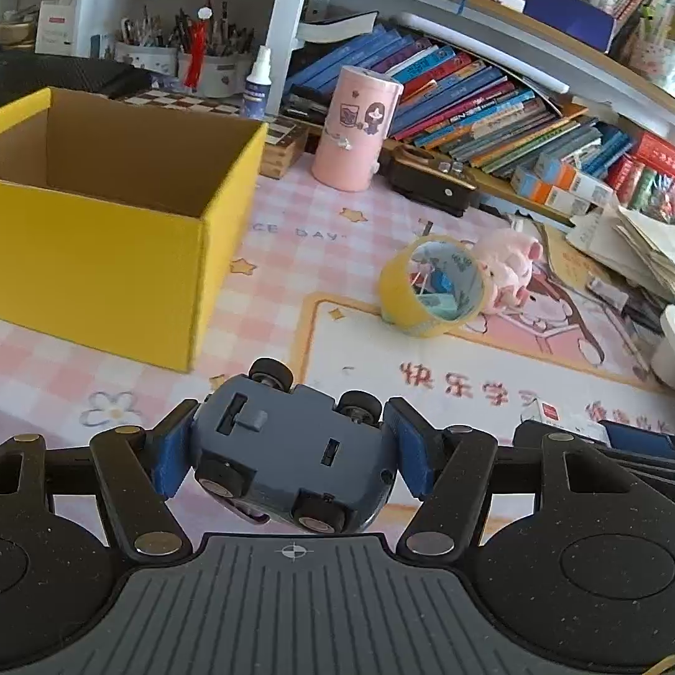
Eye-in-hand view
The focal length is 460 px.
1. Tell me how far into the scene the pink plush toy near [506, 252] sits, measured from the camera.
44.8 cm
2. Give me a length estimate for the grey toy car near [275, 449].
5.8 cm
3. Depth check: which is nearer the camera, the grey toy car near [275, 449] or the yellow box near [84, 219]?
the grey toy car
